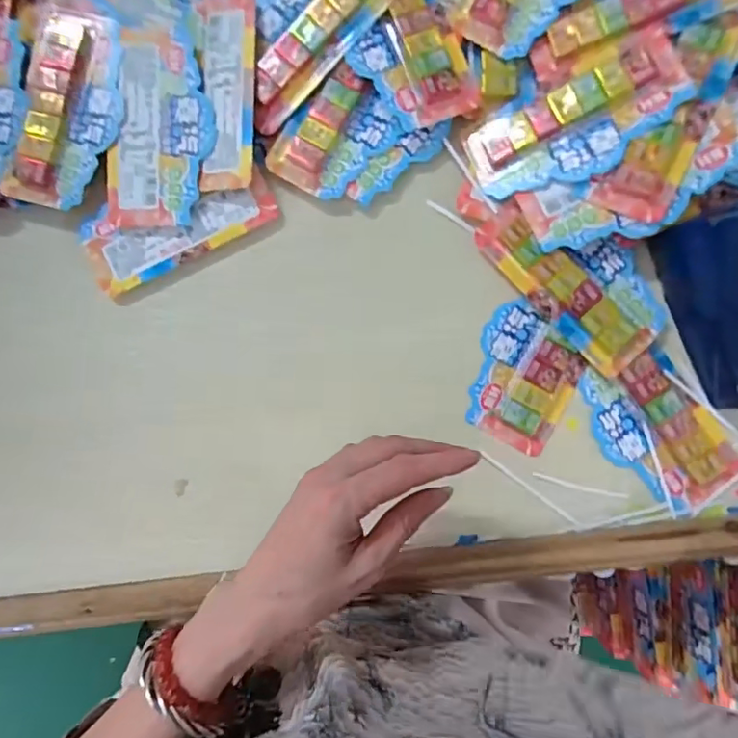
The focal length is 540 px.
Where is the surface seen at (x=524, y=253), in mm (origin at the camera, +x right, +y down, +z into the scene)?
(113, -84, 398)

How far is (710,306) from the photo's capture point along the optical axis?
1.279 ft

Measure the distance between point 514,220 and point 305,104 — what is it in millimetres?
178

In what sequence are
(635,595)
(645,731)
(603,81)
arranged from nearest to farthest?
1. (645,731)
2. (603,81)
3. (635,595)

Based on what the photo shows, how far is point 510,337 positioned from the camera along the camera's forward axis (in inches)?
16.21

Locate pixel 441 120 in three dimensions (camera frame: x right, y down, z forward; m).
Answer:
(0.053, -0.181, 0.397)

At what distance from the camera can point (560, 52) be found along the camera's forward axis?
0.40 m

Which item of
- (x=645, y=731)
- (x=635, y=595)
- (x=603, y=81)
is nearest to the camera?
(x=645, y=731)

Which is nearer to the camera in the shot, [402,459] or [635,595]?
[402,459]

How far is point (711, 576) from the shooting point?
0.51 m

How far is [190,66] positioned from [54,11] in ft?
0.36

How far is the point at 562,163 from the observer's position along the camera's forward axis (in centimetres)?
38.9

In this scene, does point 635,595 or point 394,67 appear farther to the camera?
point 635,595

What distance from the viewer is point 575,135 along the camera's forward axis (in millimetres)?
386

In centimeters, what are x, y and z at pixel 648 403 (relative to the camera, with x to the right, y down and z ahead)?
(20.5, 2.5, 40.0)

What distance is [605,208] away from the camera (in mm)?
384

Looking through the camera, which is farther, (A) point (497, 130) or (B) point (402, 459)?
(A) point (497, 130)

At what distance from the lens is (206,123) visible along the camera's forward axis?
0.40 meters

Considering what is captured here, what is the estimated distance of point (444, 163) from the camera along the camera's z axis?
1.361ft

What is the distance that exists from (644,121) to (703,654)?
18.85 inches

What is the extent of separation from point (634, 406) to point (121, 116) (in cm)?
43.7

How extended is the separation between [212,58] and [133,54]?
2.22 inches

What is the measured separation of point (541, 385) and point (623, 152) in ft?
0.56
